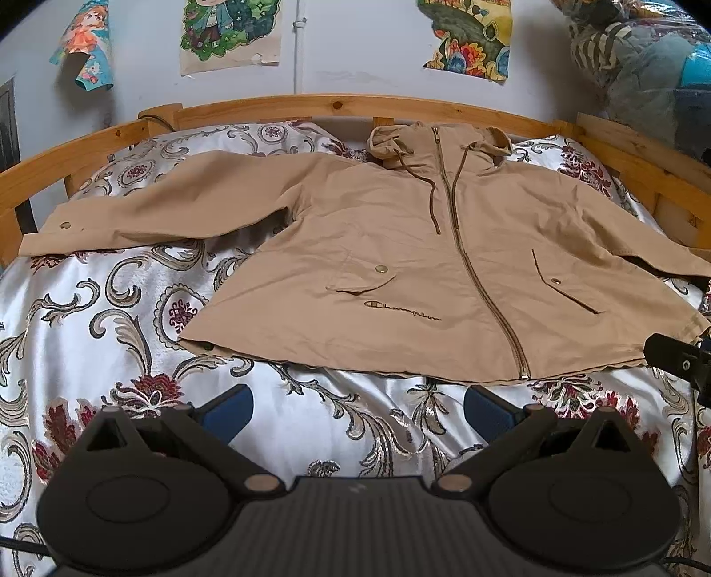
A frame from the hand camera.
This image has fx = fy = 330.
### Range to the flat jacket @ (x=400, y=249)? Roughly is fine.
45 cm

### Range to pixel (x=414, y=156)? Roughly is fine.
59 cm

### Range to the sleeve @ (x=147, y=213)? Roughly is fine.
33 cm

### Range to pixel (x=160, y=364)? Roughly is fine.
24 cm

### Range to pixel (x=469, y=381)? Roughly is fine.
26 cm

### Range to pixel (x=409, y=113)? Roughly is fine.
66 cm

